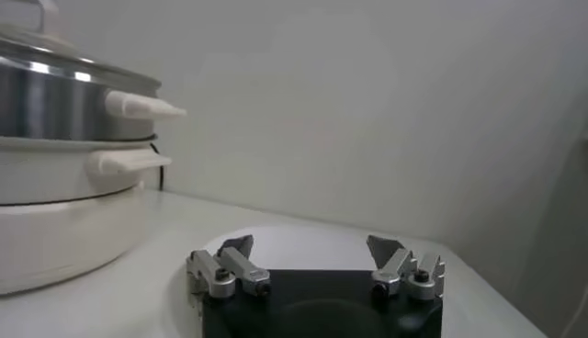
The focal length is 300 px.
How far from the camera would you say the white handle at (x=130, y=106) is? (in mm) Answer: 297 millimetres
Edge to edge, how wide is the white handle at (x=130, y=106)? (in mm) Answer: 23 millimetres
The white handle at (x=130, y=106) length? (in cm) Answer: 8.5 centimetres
